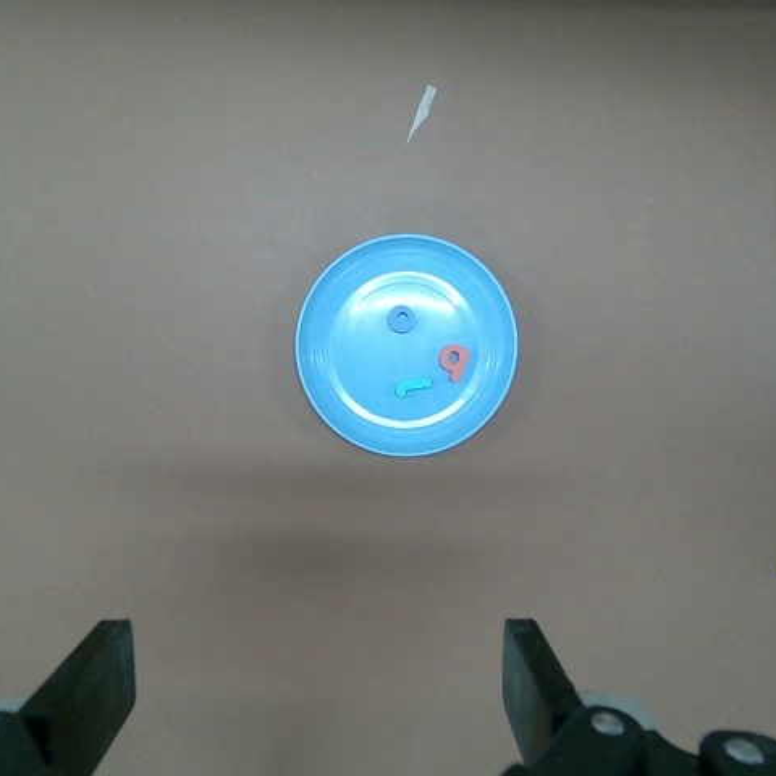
The gap between the jaw tips and the blue plate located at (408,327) is about 434 millimetres.
